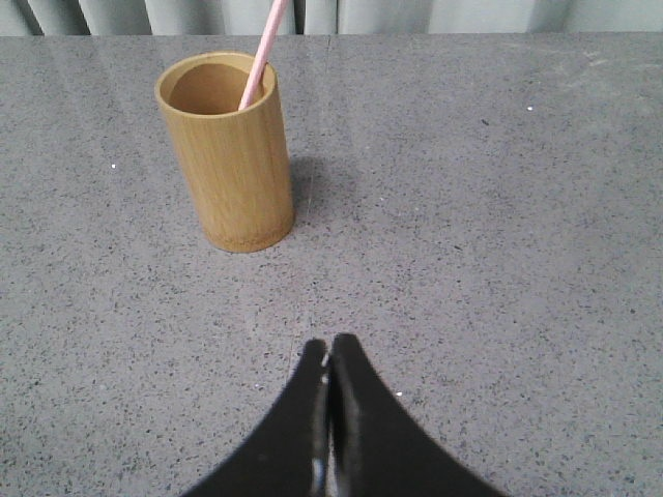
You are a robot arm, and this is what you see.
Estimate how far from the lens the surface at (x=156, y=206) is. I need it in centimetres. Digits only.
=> 44.6
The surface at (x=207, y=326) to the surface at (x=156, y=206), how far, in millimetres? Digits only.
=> 141
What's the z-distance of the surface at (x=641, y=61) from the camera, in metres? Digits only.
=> 0.579
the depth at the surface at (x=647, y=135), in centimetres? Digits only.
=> 48.8
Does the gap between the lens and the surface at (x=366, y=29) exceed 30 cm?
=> Yes.
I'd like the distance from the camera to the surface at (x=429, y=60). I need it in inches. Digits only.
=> 23.6
